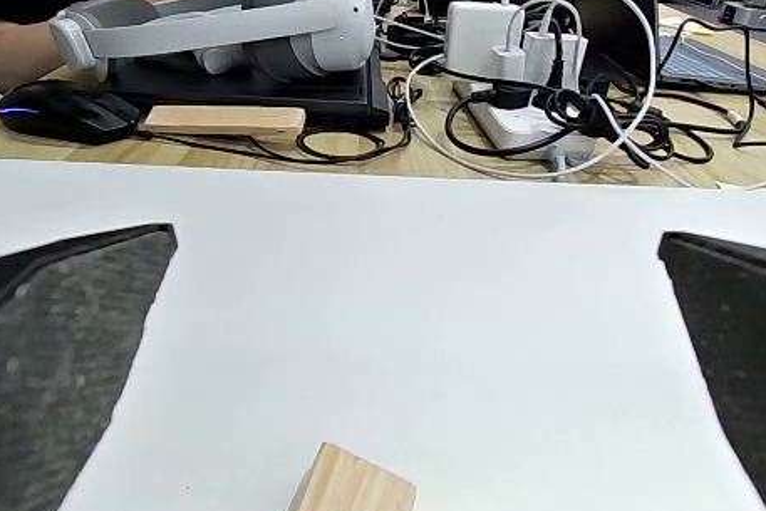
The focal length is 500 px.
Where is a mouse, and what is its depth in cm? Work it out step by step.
Location: (54, 109)
Opposite edges: (0, 100), (137, 122)
Span in the image = √((137 − 0)² + (122 − 100)²) = 139 px
Real span ≈ 11.0 cm
Distance = focal length × real span ÷ span in the image = 500 × 11.0 ÷ 139 = 39.6 cm
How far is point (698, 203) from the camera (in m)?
0.416
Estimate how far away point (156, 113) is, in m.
0.436
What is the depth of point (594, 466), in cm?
20.1
